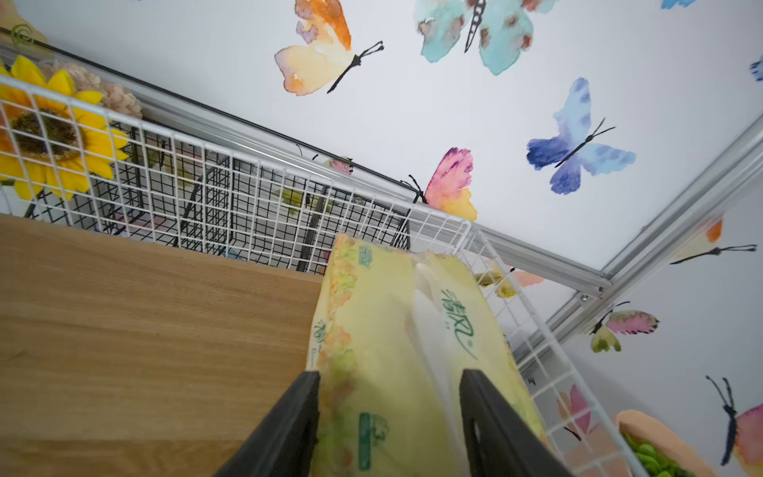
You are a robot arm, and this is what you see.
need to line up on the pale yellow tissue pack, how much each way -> 0.2 cm to the right, 0.6 cm up
